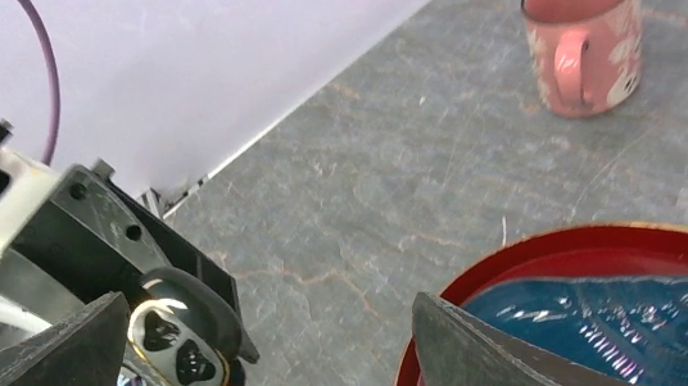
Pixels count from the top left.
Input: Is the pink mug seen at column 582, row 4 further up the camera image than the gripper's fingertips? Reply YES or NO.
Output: YES
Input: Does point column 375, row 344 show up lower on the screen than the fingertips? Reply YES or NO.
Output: YES
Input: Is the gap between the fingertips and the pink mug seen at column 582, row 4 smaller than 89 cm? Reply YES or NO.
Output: YES
